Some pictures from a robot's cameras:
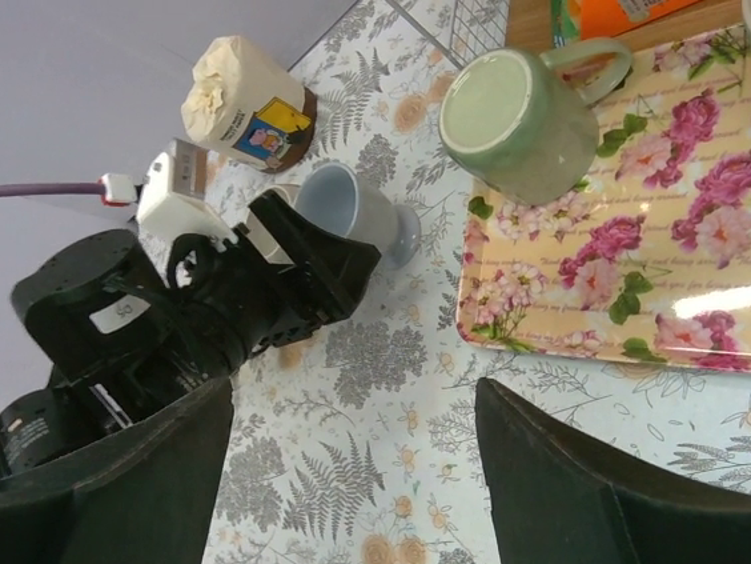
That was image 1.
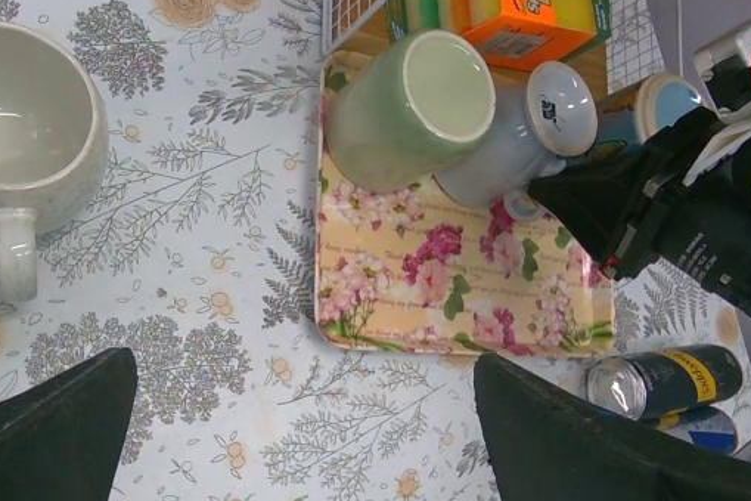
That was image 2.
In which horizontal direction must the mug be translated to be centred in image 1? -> left
